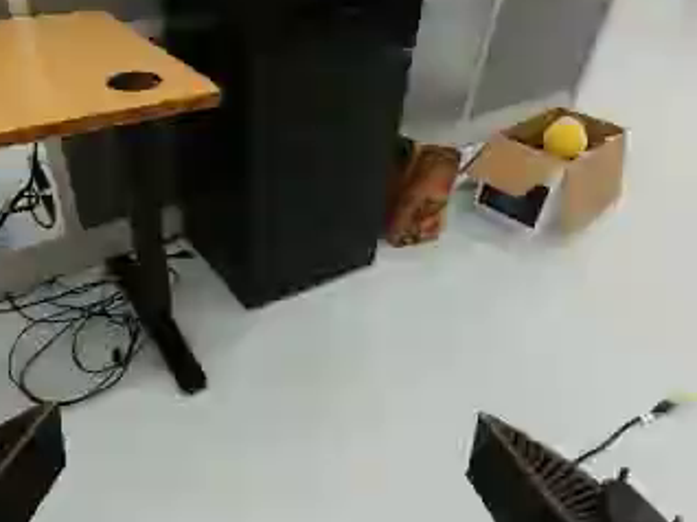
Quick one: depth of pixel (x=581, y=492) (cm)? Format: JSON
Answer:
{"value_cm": 14}
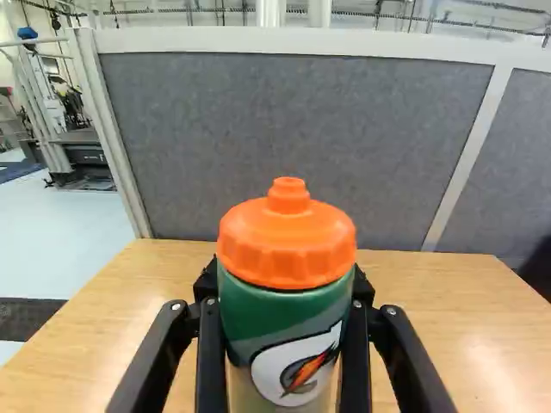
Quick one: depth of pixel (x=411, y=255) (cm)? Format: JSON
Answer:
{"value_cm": 57}
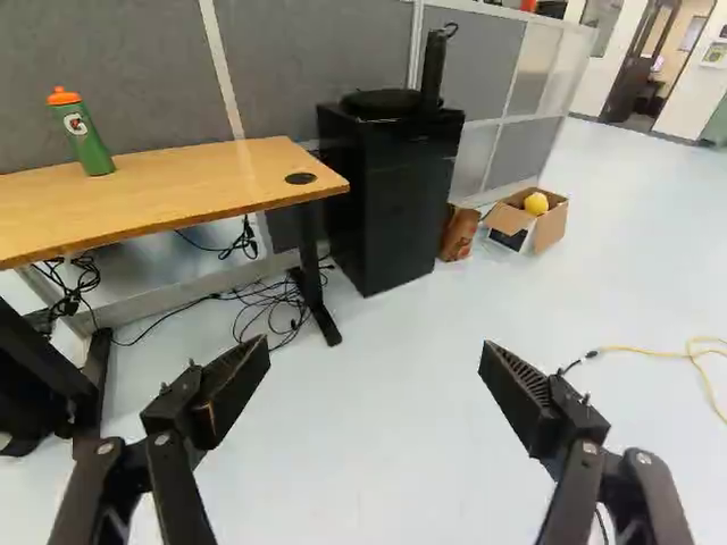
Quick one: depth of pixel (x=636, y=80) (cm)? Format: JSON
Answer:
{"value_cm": 468}
